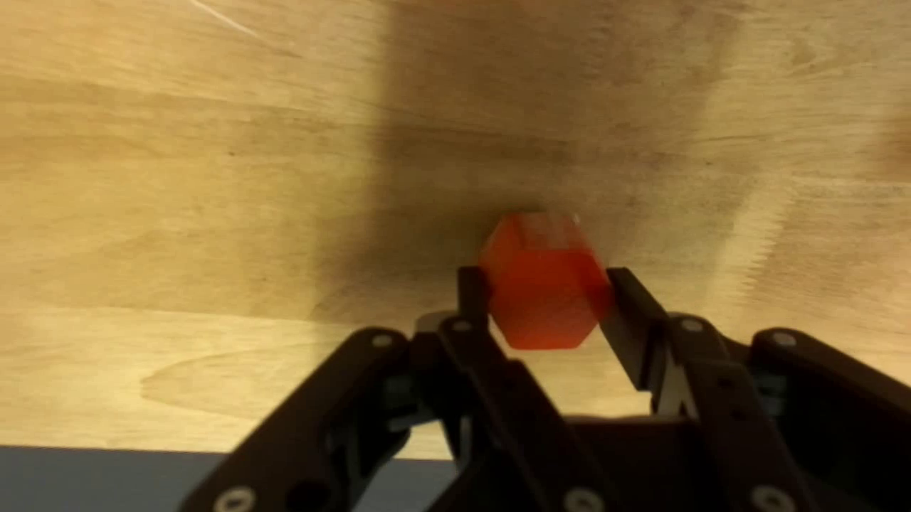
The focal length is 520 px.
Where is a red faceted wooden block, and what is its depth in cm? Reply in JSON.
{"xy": [551, 296], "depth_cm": 14.8}
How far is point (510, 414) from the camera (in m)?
0.087
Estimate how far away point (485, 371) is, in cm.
10.0
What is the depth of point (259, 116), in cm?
15.5
